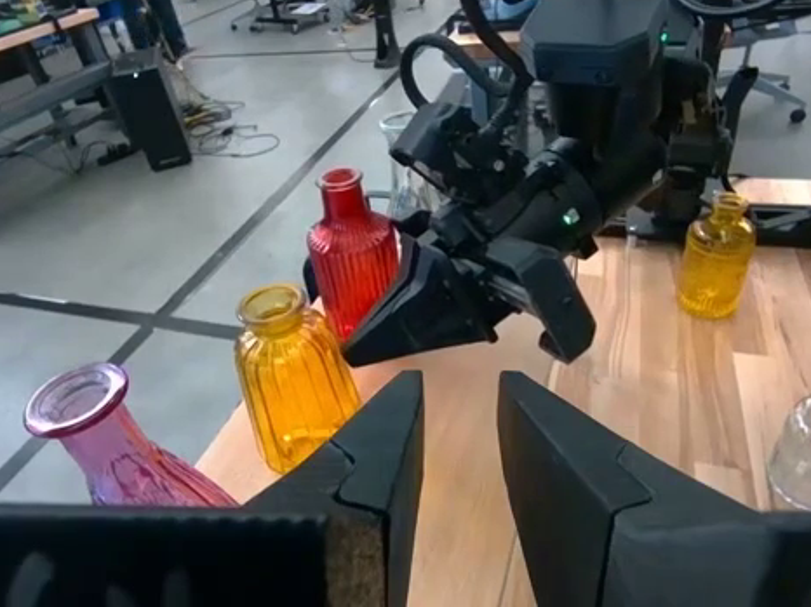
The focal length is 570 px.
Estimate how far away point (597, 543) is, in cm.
6.2
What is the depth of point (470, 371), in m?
0.59
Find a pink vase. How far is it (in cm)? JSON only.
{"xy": [77, 414], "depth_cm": 19.3}
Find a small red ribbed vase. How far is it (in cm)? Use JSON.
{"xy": [352, 239], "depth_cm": 36.1}
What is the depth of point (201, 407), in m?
1.81
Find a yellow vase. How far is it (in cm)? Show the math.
Location: (719, 247)
Edges: (707, 317), (728, 194)
Span in the image = √((728 − 707)² + (317 − 194)²) = 125 px
Real span ≈ 13.3 cm
Depth = focal length × real span ÷ span in the image = 570 × 13.3 ÷ 125 = 60.6 cm
